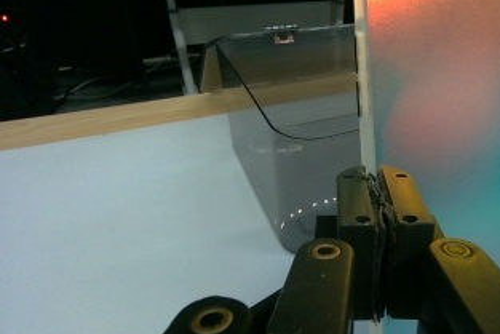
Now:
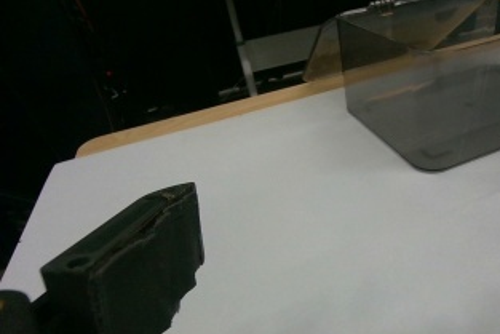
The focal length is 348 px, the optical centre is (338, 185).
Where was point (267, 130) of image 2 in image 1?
[129, 162]
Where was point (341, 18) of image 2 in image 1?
[221, 46]
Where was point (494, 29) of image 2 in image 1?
hidden
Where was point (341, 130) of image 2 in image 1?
[217, 174]
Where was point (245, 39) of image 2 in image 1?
[179, 6]
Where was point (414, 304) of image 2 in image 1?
out of view
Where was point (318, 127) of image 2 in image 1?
[193, 165]
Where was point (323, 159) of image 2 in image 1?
[182, 216]
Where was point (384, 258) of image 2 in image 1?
out of view
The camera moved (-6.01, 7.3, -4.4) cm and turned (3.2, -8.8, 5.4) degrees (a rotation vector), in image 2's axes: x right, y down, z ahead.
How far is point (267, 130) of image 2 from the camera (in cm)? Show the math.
Match in image 1: (129, 162)
Lens distortion: small
With the camera's turn undone = (129, 162) rotated by (-3.2, 8.8, -5.4) degrees = (196, 198)
Disparity in x = 196 − 267 = -71 px
Pixels from centre = 196 − 338 = -142 px
Depth = (focal length × move right − pixels from centre × move ahead) ÷ disparity = (348 × (-6.01) − (-142) × (-4.4)) ÷ (-71) = (-2091.48 − 624.8) ÷ (-71) = -2716.28 ÷ (-71) = 38.3 cm
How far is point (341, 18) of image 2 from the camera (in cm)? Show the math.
Match in image 1: (221, 46)
Lens distortion: small
With the camera's turn undone = (221, 46) rotated by (-3.2, 8.8, -5.4) degrees = (269, 82)
Disparity in x = 269 − 341 = -72 px
Pixels from centre = 269 − 338 = -69 px
Depth = (focal length × move right − pixels from centre × move ahead) ÷ disparity = (348 × (-6.01) − (-69) × (-4.4)) ÷ (-72) = (-2091.48 − 303.6) ÷ (-72) = -2395.08 ÷ (-72) = 33.3 cm
